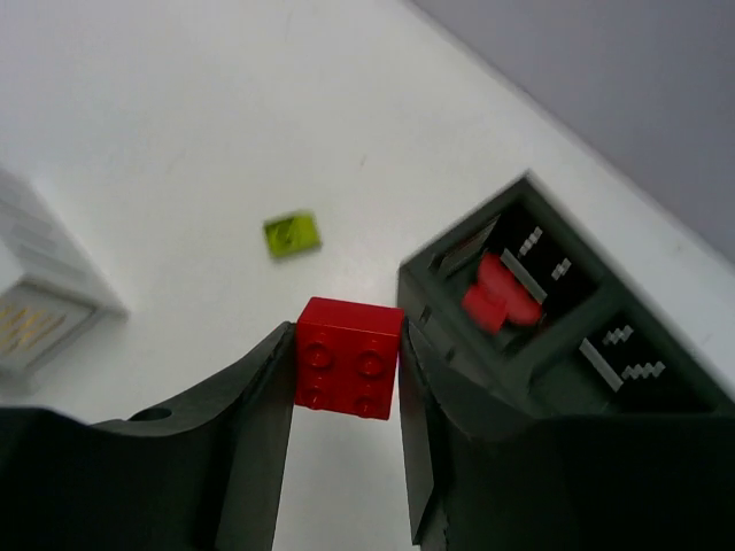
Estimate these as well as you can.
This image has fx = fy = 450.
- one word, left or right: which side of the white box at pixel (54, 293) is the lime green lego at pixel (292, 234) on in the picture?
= right
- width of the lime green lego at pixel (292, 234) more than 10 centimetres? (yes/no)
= no
